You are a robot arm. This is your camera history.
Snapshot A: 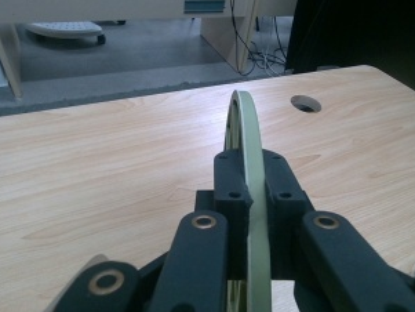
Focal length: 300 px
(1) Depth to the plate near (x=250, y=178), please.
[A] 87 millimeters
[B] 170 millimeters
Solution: A
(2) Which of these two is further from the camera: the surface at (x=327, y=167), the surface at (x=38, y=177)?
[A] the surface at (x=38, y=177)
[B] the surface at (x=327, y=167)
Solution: B
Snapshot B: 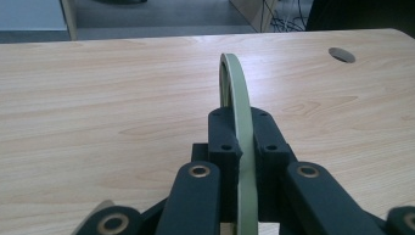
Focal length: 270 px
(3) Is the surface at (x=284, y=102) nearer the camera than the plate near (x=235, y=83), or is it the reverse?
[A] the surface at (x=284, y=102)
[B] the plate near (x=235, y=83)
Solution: B
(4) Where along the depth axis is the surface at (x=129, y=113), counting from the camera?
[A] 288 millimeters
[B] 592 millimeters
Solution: A
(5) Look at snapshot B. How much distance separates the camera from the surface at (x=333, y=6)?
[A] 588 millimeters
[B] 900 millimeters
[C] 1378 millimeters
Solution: C
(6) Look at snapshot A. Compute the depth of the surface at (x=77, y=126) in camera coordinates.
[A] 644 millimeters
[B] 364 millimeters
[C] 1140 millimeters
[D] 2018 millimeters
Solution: B
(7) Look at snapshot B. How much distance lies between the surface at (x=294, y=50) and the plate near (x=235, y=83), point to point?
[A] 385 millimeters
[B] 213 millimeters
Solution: A
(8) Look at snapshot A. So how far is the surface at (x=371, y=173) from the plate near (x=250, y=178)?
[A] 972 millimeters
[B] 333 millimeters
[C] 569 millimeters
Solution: B
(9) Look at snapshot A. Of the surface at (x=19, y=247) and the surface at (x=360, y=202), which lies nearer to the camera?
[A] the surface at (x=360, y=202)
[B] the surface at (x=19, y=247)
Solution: B
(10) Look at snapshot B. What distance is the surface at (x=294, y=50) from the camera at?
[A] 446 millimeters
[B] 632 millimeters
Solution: A
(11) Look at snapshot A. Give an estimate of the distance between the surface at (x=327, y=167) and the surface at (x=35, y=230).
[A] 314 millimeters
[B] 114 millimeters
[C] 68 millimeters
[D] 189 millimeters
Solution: A
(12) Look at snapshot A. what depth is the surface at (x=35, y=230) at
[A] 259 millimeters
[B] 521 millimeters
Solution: A
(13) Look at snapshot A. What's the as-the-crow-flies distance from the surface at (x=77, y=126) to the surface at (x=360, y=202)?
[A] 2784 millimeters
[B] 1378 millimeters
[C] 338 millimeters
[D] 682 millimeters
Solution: C
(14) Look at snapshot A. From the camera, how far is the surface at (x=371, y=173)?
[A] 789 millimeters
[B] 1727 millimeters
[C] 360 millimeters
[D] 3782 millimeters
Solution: C
